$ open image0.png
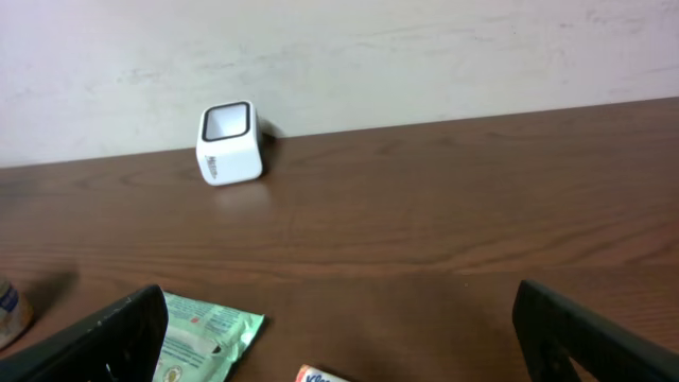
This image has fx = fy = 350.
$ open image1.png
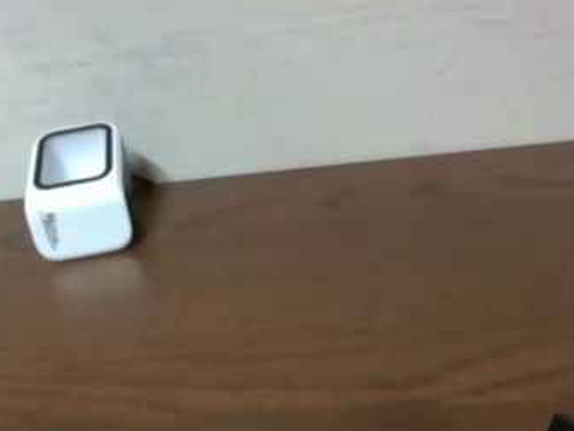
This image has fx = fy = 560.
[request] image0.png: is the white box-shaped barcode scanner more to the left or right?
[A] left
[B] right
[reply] A
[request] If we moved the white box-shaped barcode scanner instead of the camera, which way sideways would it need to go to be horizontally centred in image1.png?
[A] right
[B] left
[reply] A
